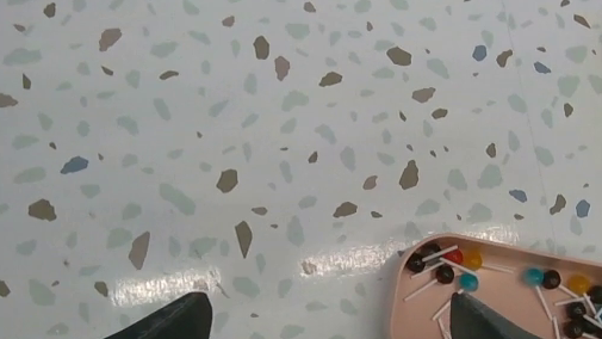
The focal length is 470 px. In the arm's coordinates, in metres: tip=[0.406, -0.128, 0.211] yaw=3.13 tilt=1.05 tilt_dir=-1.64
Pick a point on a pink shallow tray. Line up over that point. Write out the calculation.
Pink shallow tray: at (502, 290)
Going straight down, the gripper lands at: (311, 313)
Gap right in the image: about 0.147 m
Gap up in the image: about 0.018 m
Image right, in the arm's axes = (cos(yaw), sin(yaw)) = (cos(3.13), sin(3.13)) = (-1.000, 0.012)
Image up, in the arm's axes = (-sin(yaw), cos(yaw)) = (-0.012, -1.000)
Move = gap right * image right + gap up * image up = 0.147 * (-1.000, 0.012) + 0.018 * (-0.012, -1.000) = (-0.147, -0.016) m
New position = tip + move = (0.406, -0.128) + (-0.147, -0.016) = (0.259, -0.144) m
Length of the move = sqrt((-0.147)^2 + (-0.016)^2) = 0.148 m
Lined up before the move (within 0.02 m)? 0.148 >= 0.02, so no
